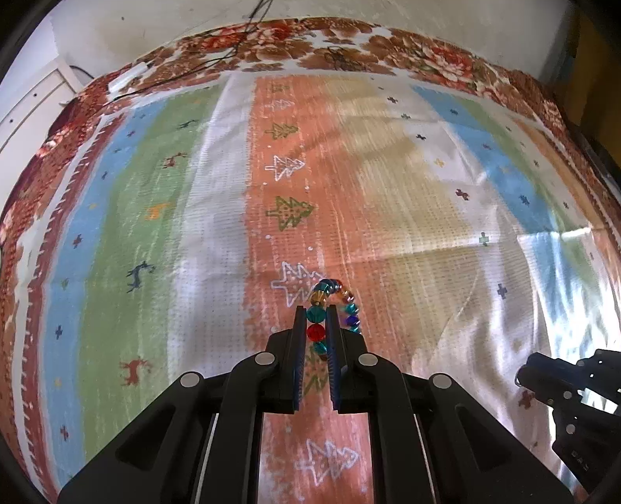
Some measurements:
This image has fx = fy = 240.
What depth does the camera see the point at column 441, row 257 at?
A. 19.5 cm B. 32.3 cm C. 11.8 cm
A
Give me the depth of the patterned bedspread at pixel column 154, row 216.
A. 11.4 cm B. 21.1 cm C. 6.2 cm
B
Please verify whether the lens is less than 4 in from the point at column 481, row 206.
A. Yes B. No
B
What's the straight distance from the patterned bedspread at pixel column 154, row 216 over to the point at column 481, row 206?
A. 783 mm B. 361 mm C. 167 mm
B
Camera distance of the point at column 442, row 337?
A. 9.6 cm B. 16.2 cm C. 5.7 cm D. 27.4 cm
B
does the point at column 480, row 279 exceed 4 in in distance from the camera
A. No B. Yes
B
